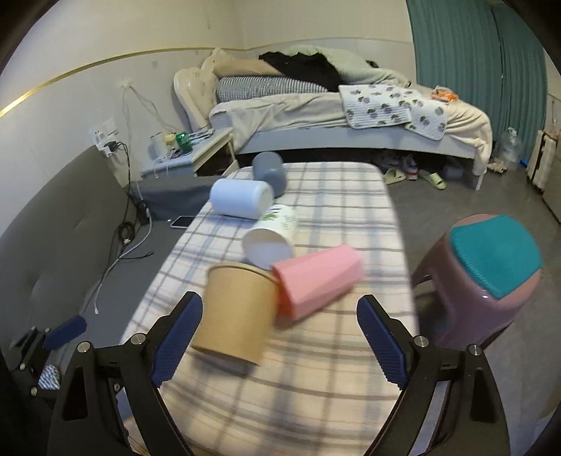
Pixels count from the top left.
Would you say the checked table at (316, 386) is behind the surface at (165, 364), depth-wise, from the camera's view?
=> yes
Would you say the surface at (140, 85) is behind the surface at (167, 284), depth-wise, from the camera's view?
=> yes
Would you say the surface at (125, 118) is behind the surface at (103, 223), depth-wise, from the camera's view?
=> yes
